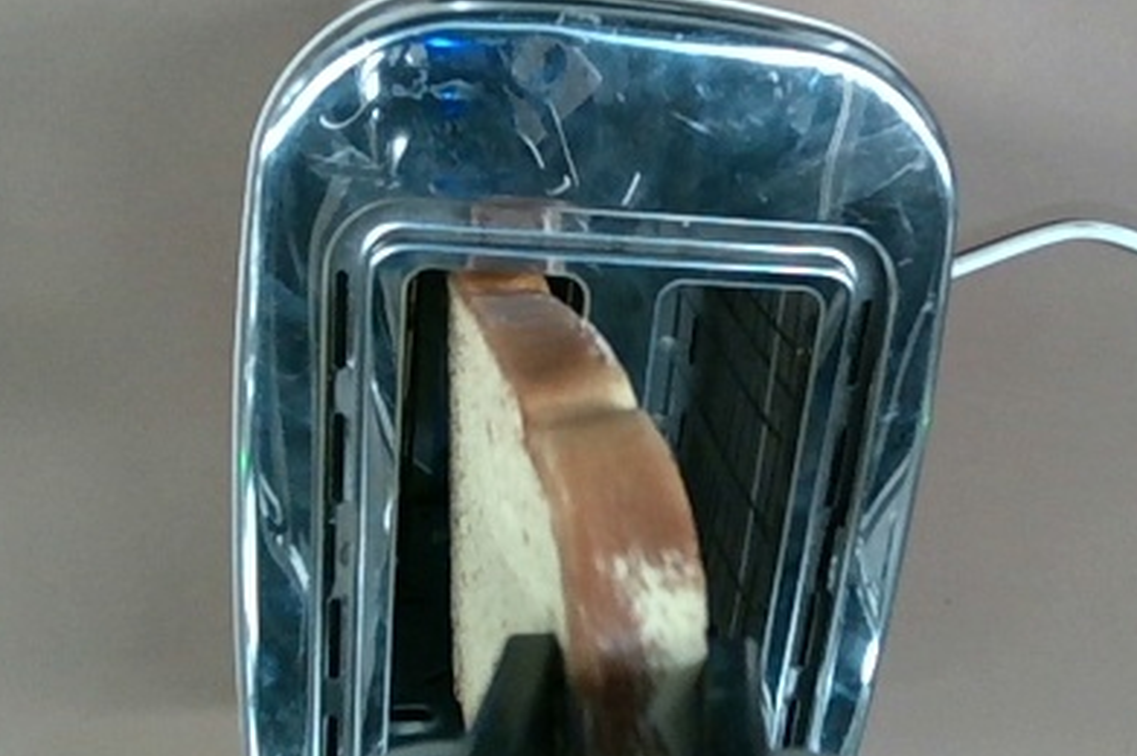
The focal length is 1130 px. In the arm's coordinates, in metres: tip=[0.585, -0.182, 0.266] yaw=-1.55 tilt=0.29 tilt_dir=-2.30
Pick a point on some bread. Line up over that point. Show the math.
Bread: pixel (588, 527)
Going straight down, the gripper lands at: (636, 704)
Offset right in the picture ~ -0.005 m
Offset up in the picture ~ 0.028 m
Picture right, in the arm's axes = (cos(yaw), sin(yaw)) = (cos(-1.55), sin(-1.55)) = (0.021, -1.000)
Picture up, in the arm's axes = (-sin(yaw), cos(yaw)) = (1.000, 0.021)
Move = offset right * picture right + offset up * picture up = -0.005 * (0.021, -1.000) + 0.028 * (1.000, 0.021) = (0.028, 0.006) m
Target = tip + move = (0.585, -0.182) + (0.028, 0.006) = (0.613, -0.176) m
Distance to move = sqrt(0.028**2 + 0.006**2) = 0.029 m
Lined up before moving (within 0.02 m)? 0.029 >= 0.02, so no
